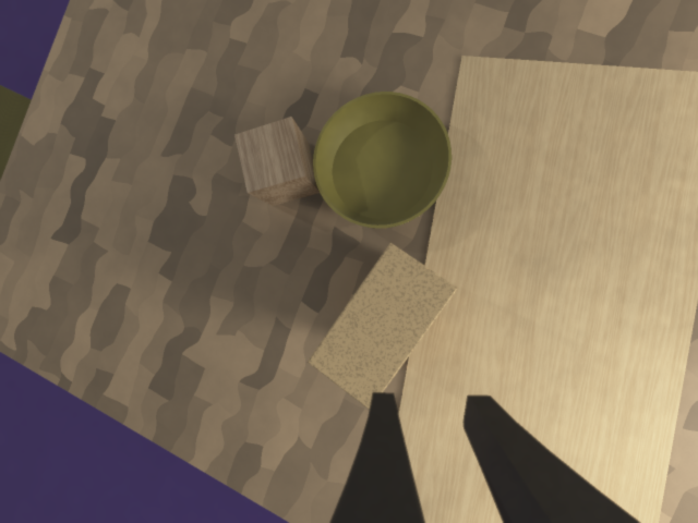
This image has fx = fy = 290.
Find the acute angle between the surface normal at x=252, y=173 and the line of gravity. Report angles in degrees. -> 0
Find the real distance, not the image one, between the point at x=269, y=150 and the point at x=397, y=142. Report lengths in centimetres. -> 12.4
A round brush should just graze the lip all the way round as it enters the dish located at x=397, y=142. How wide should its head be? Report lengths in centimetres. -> 12.0
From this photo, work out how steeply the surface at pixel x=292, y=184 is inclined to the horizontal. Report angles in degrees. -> 88
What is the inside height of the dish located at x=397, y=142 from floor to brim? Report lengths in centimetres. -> 2.6
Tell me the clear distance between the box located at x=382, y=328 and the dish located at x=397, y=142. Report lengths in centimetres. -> 2.2
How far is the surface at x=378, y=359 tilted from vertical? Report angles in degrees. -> 90
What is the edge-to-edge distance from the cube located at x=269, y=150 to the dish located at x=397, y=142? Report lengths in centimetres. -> 0.4
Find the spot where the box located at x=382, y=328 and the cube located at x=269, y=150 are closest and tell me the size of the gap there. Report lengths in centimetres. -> 9.9
